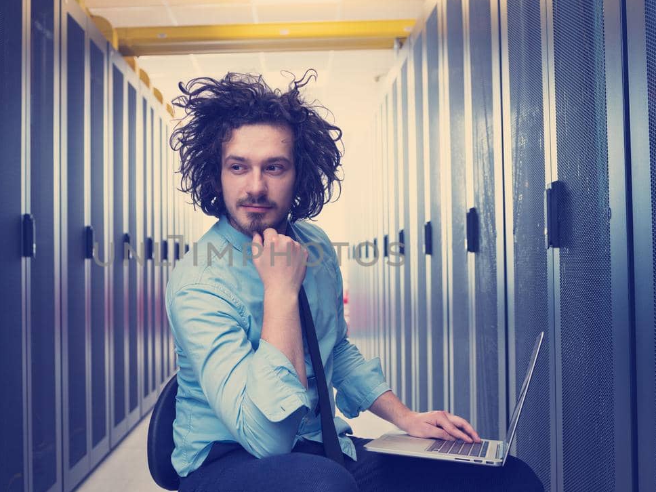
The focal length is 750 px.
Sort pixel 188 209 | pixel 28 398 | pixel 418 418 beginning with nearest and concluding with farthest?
pixel 418 418 < pixel 28 398 < pixel 188 209

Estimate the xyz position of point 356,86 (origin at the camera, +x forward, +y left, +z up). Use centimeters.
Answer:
(701, -25, 147)

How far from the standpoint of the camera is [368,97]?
7453 mm

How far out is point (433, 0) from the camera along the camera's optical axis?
281 cm

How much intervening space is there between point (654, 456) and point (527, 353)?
0.59 metres

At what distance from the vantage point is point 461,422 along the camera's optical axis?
1.34 m

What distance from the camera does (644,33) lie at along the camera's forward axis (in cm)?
119

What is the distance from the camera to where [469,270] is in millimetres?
2294

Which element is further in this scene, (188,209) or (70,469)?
(188,209)

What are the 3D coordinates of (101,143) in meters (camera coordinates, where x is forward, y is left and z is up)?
(3.26, 1.00, 0.46)

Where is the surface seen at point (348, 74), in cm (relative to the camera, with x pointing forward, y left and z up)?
(658, -17, 149)

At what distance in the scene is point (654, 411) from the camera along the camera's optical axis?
1195 mm

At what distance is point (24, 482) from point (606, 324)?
181cm

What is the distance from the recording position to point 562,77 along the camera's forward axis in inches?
60.0

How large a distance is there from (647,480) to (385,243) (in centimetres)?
315

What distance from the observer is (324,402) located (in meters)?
1.27

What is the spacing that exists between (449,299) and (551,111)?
3.77 feet

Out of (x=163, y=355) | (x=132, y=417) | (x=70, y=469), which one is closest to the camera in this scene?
(x=70, y=469)

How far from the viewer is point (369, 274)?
5.38 m

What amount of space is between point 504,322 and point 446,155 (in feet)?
2.70

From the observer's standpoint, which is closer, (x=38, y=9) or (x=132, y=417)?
(x=38, y=9)

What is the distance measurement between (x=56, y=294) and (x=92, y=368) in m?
0.60

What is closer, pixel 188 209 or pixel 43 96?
pixel 43 96
